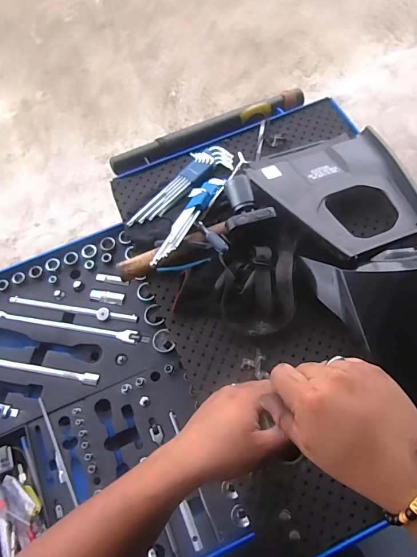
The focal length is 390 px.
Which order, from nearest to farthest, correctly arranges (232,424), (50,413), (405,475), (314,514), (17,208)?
(405,475) → (232,424) → (314,514) → (50,413) → (17,208)

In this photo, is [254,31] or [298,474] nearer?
[298,474]

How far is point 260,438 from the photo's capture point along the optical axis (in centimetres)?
34.2

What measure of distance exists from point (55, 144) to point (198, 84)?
86.1 cm

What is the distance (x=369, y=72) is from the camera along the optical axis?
2.229m

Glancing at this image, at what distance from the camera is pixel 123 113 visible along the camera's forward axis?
7.188ft

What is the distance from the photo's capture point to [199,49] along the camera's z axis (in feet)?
7.951

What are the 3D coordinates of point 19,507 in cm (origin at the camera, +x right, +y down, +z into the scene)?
(-28.7, 34.8, 58.0)

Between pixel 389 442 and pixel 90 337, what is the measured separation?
1.819 ft

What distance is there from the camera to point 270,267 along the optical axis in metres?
0.585

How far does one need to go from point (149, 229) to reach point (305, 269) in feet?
0.901

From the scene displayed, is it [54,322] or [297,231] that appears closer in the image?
[297,231]

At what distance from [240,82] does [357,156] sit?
1790 millimetres

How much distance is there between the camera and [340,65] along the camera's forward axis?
2250 millimetres

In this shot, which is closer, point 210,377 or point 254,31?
point 210,377

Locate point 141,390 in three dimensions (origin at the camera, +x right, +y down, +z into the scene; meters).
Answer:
(-0.111, 0.187, 0.639)

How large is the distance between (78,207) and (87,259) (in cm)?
133.3

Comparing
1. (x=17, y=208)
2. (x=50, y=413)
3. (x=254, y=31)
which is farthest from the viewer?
(x=254, y=31)

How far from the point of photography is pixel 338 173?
2.172ft

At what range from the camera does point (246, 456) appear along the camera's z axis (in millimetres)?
337

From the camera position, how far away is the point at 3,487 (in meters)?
0.600

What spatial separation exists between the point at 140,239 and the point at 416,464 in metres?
0.525

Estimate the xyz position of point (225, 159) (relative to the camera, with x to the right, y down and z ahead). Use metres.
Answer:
(0.032, -0.217, 0.731)
